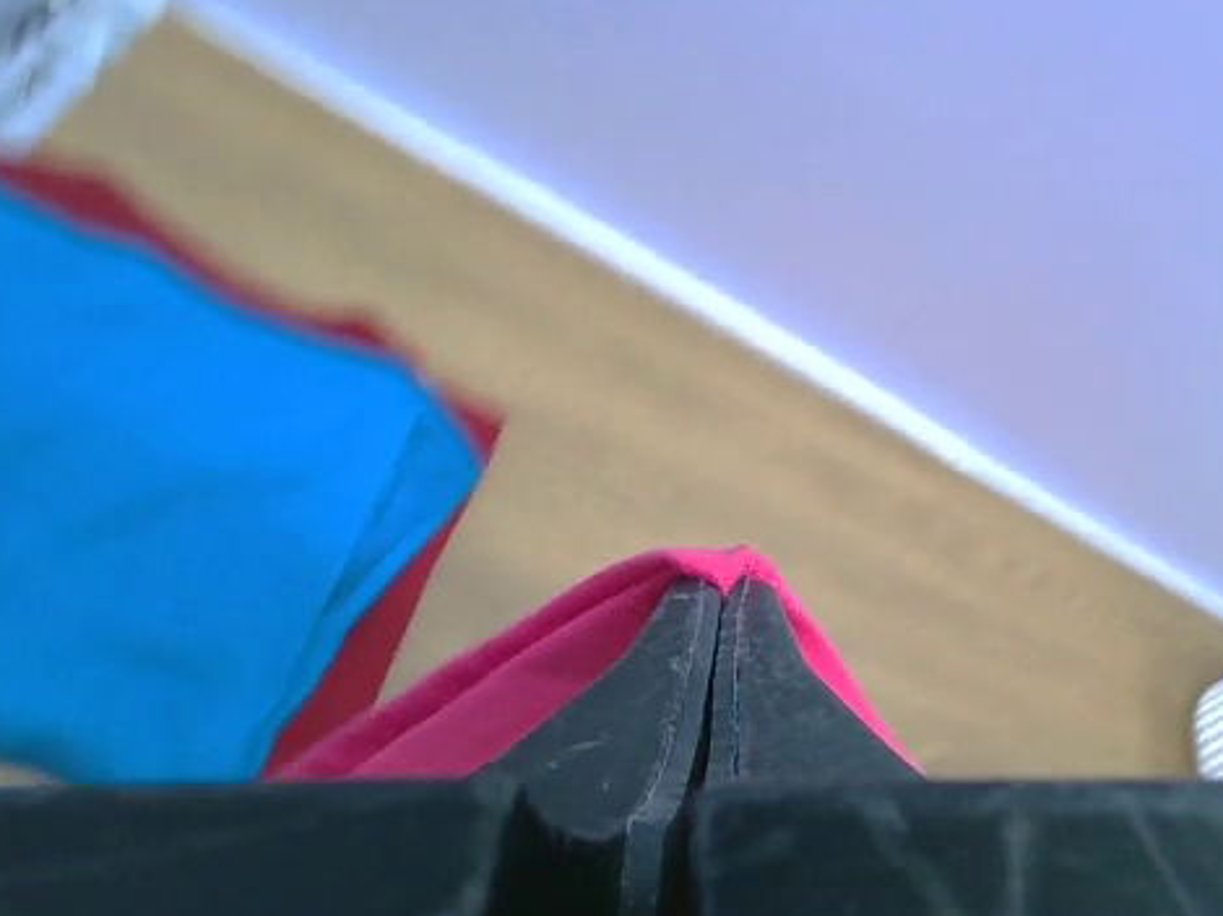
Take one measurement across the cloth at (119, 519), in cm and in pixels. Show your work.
Real size ≈ 21.2 cm
Edge pixels: (18, 759), (215, 291)
Apparent size = √((215 - 18)² + (759 - 291)²) = 508 px
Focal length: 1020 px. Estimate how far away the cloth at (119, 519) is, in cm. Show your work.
Distance from the camera = focal length · real size / apparent size = 1020 · 21.2 / 508 = 42.6 cm
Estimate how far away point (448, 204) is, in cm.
59.1
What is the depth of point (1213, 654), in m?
0.821
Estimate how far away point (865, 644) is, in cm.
62.2
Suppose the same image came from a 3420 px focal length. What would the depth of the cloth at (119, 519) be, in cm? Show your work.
Distance from the camera = focal length · real size / apparent size = 3420 · 21.2 / 508 = 142.7 cm
